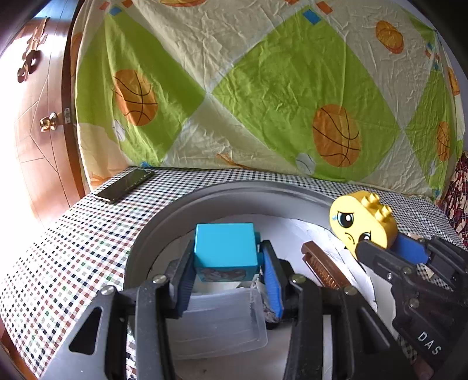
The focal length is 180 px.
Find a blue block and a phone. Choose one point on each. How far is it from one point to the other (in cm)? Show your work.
Blue block: pixel (224, 247), depth ≈ 10.6 cm
Phone: pixel (126, 186), depth ≈ 36.3 cm
Gap in the image plane ≈ 24.1 cm
Depth gap = 36.3 − 10.6 = 25.7 cm
Distance = √(gap in the image plane² + depth gap²) = √(24.1² + 25.7²) = 35.2 cm
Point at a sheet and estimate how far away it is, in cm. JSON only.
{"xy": [263, 88], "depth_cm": 32.9}
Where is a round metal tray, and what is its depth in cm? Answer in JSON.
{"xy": [164, 216], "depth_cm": 18.7}
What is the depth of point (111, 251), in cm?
20.6
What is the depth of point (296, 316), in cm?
6.0
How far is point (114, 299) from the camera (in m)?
0.06
